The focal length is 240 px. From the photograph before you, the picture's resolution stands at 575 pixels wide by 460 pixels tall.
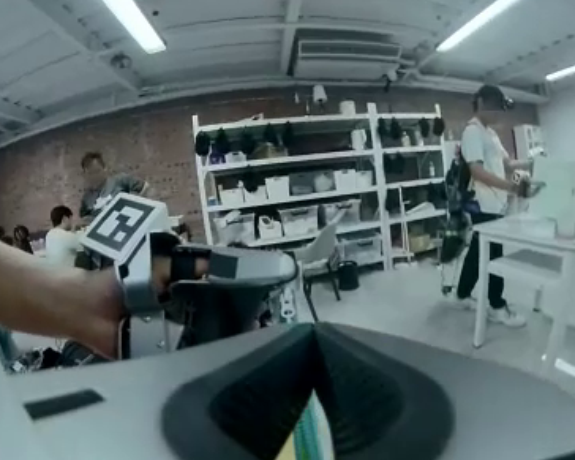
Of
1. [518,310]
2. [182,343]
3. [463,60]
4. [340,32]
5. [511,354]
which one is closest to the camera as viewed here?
[182,343]

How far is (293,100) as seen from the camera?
307.4 cm

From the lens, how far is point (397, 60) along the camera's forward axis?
8.162ft

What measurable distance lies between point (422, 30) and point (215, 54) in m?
2.71

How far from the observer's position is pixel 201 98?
118.03 inches

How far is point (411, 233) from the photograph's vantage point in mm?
3062

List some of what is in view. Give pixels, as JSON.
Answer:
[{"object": "pouch", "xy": [310, 441]}, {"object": "white table", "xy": [555, 230]}]

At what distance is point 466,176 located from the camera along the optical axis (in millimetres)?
1313

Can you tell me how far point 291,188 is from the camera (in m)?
2.66

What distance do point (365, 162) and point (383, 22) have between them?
1.79 metres

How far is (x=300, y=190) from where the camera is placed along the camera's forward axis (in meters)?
2.67

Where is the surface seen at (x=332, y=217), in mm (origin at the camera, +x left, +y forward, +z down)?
(-523, 2737, -144)

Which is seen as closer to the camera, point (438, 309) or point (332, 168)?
point (438, 309)

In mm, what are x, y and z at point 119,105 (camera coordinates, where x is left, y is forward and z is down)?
(2468, 2826, -1720)

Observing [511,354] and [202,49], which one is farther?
[202,49]

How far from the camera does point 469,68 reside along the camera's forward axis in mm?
2991

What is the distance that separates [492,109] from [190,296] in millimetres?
1883

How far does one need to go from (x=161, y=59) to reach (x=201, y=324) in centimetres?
351.1
